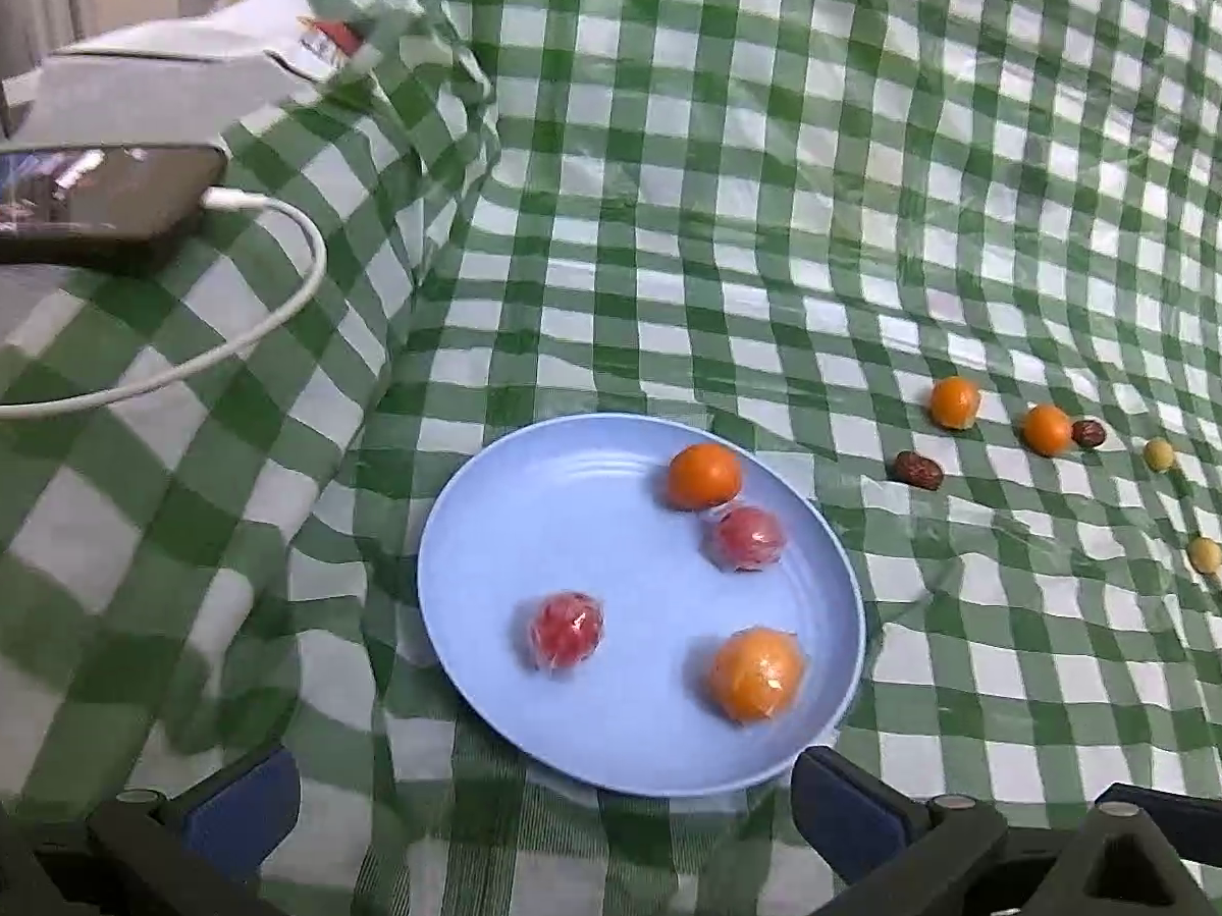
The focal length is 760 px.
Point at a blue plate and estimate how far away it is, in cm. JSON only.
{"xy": [559, 506], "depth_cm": 36.0}
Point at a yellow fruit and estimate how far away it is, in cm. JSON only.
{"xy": [756, 671], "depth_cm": 29.3}
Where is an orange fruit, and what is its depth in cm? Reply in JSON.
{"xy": [705, 474], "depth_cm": 35.7}
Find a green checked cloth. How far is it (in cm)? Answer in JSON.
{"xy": [751, 166], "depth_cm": 51.9}
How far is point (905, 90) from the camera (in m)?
0.477
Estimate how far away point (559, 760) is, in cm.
27.0
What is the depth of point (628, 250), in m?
0.514
